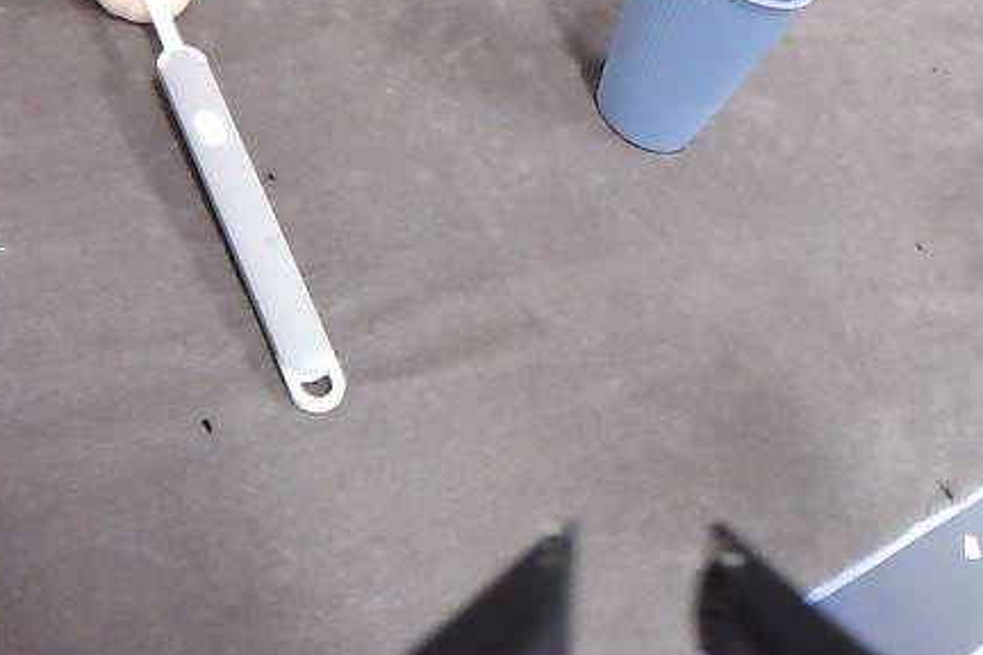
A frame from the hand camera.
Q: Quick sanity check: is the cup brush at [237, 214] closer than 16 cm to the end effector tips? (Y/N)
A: N
